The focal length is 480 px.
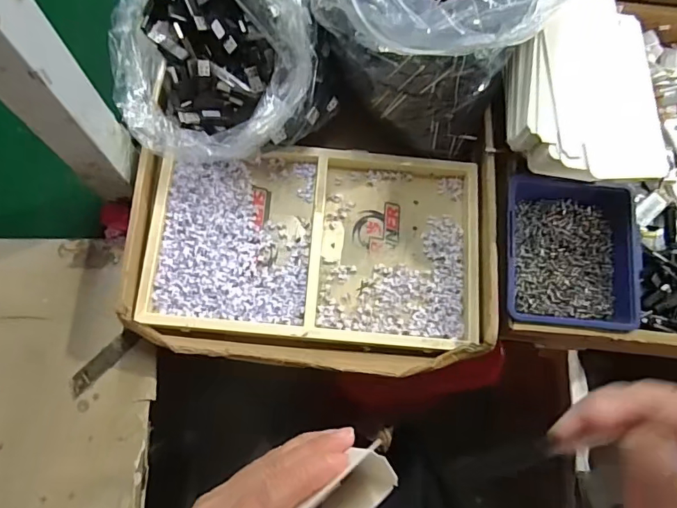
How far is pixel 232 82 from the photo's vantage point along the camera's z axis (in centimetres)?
48.9

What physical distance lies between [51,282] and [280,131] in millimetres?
278

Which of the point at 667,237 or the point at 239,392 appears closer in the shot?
the point at 667,237

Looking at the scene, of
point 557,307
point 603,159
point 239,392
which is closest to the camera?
point 603,159

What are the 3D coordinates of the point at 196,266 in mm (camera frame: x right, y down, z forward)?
(-138, 13, 462)

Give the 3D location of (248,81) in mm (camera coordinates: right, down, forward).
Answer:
(-94, -178, 493)

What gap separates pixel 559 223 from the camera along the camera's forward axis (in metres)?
0.490

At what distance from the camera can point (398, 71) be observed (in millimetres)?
417

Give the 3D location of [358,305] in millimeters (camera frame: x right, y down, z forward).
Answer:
(20, 51, 480)

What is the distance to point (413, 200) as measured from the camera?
519mm

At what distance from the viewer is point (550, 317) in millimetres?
459

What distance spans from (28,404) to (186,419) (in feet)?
1.636

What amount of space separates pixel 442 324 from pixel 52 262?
0.398 metres

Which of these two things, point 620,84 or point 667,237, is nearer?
point 620,84

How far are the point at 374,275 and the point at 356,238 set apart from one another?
4.3cm

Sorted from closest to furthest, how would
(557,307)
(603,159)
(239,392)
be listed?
(603,159)
(557,307)
(239,392)

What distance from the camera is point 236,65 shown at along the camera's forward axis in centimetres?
49.1

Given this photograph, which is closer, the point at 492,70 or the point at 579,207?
the point at 492,70

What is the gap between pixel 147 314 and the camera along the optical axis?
445 millimetres

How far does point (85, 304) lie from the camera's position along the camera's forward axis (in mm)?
471

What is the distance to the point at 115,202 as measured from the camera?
1.605ft

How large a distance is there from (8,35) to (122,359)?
29.9 centimetres

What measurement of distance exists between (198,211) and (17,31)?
22.6 centimetres
